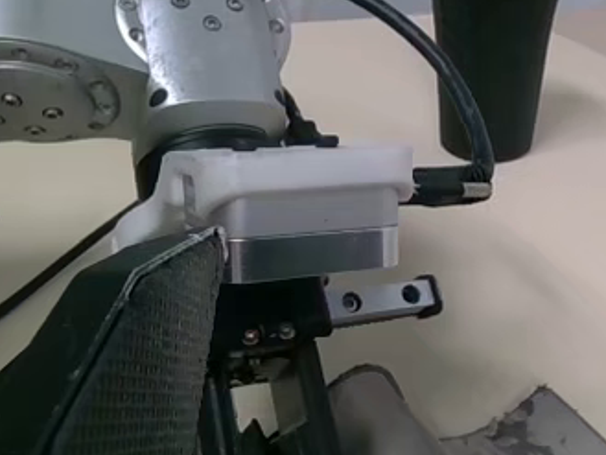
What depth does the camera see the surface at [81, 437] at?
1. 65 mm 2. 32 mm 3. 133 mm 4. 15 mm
1. 65 mm

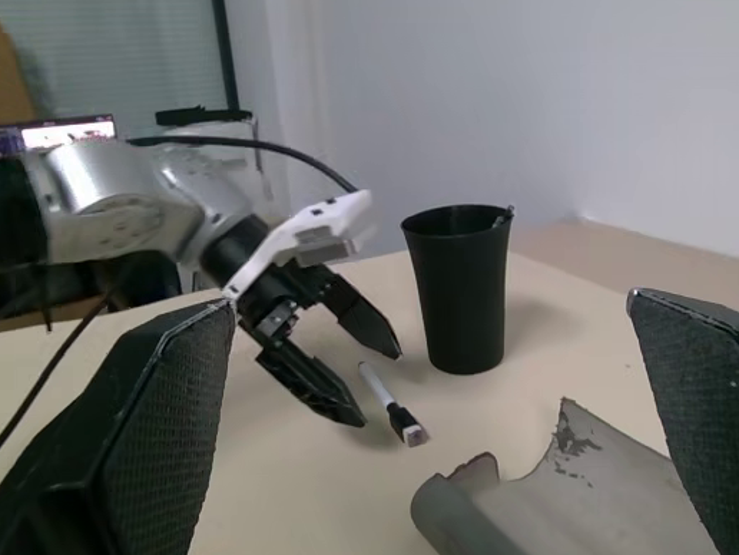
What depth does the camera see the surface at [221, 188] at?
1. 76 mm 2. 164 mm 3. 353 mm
3. 353 mm

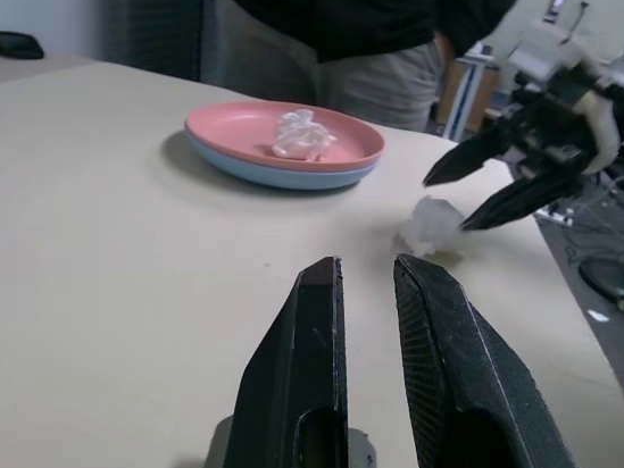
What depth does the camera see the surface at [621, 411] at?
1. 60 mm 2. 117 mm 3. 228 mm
3. 228 mm

